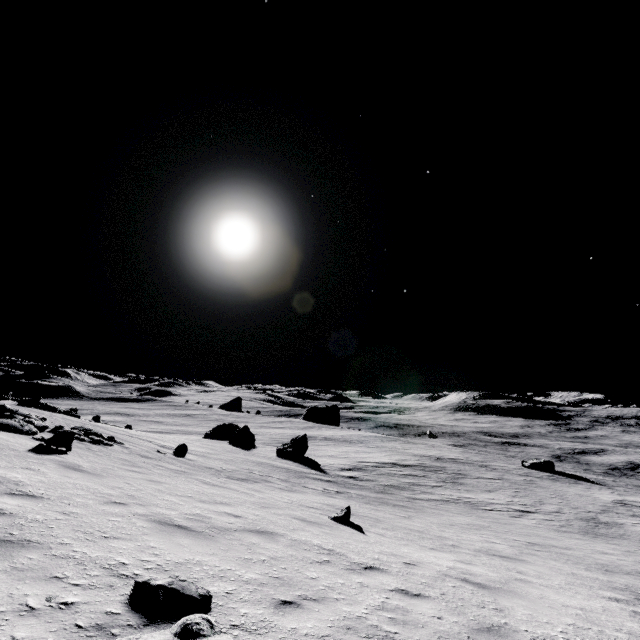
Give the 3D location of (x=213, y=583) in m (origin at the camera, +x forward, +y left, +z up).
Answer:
(3.74, 1.25, -3.08)

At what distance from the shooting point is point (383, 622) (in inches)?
147

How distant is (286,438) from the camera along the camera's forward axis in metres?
48.7

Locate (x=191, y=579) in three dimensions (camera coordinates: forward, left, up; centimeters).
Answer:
(370, 148, -300)

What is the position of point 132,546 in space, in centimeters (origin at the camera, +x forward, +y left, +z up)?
(420, 246, -297)

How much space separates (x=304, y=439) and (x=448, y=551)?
827 inches

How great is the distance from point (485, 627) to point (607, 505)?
83.7 ft

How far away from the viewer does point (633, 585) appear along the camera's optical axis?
865 centimetres

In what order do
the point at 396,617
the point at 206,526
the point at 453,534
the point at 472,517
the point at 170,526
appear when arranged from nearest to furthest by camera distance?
the point at 396,617, the point at 170,526, the point at 206,526, the point at 453,534, the point at 472,517

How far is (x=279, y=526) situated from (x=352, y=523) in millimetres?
3675

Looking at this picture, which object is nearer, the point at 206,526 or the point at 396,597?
the point at 396,597

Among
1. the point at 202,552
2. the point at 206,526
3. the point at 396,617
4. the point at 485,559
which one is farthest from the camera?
the point at 485,559

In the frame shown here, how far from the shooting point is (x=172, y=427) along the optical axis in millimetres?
59875

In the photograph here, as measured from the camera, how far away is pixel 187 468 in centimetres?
1309

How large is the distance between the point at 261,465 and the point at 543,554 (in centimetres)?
1469

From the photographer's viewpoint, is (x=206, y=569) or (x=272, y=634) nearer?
(x=272, y=634)

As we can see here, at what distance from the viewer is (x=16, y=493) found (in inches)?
200

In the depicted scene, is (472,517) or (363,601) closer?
(363,601)

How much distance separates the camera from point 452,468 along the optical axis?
30.5 meters

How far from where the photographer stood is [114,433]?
700 inches

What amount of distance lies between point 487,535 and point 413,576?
850 cm

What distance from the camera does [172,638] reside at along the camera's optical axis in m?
2.37

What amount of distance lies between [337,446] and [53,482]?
37.3 m
